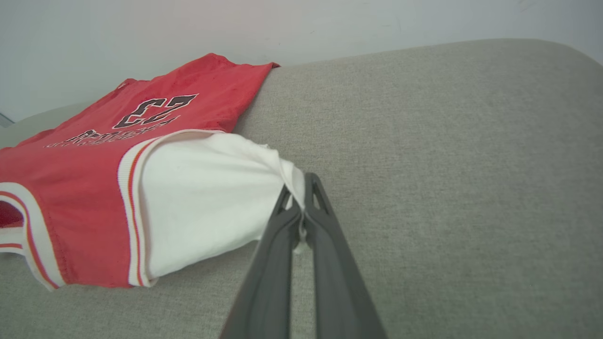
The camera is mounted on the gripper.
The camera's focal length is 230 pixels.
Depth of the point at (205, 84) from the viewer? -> It's 337 millimetres away.
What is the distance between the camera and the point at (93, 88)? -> 600 millimetres, roughly.
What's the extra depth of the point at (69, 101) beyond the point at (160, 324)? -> It's 491 millimetres farther away.
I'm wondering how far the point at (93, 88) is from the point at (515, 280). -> approx 879 millimetres
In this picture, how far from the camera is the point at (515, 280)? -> 133 millimetres or so.
